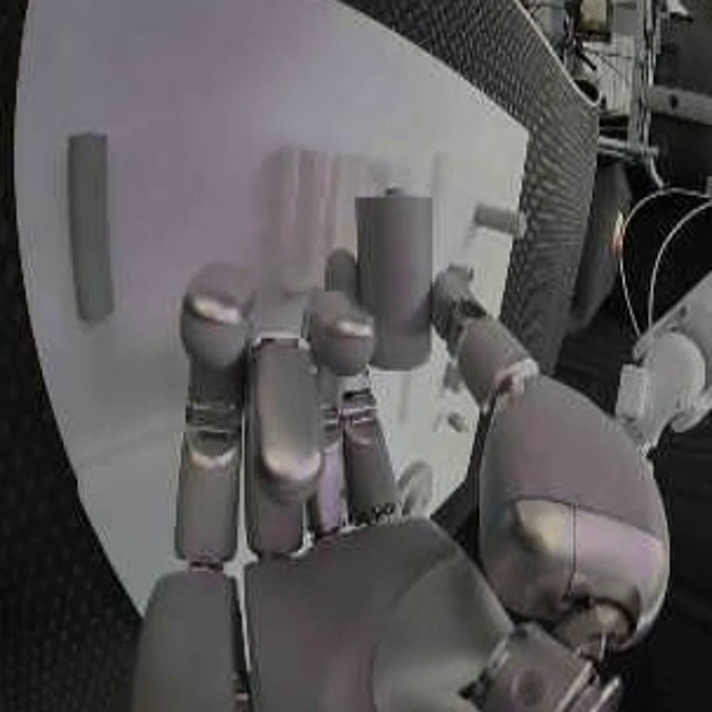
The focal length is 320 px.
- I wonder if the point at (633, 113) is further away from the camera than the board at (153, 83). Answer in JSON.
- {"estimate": true}
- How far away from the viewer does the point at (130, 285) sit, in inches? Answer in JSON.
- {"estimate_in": 4.4}
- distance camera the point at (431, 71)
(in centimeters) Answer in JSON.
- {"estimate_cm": 16.9}
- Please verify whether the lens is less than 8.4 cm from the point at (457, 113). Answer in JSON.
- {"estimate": false}
